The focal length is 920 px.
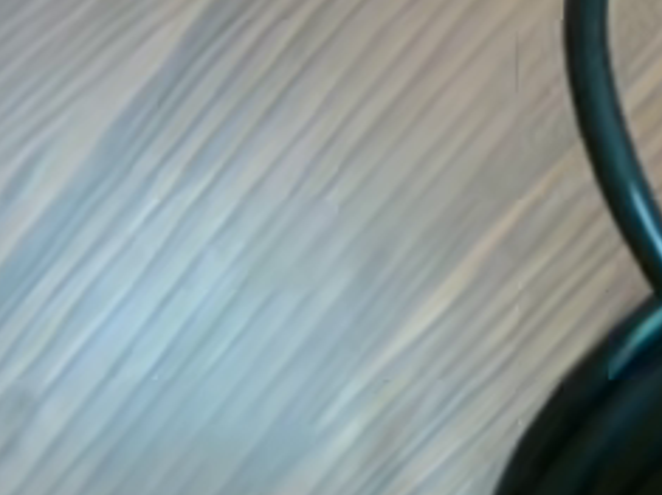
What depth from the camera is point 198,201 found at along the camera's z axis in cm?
30.7

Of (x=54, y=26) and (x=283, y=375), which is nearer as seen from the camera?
(x=283, y=375)

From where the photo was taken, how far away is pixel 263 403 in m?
0.293

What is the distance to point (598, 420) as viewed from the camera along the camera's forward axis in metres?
0.076

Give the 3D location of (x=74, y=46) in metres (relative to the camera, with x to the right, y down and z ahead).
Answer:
(-0.077, -0.062, 0.317)

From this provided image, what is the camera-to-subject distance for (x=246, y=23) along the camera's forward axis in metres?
0.325

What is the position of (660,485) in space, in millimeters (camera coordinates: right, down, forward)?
(27, 20, 72)

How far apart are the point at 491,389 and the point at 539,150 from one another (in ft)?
0.288

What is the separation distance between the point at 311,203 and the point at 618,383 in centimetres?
23.7

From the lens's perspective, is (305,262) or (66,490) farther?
(305,262)

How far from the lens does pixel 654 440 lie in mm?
73

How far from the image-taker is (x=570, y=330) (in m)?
0.308

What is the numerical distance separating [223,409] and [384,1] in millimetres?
151

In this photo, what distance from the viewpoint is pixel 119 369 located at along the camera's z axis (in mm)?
292

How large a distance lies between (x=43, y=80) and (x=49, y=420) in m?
0.106

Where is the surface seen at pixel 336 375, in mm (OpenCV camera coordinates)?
(2, 41, 297)

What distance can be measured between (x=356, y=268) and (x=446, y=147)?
54mm

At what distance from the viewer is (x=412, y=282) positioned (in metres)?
0.307

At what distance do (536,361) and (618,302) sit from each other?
0.038m

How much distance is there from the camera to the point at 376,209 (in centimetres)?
31.2
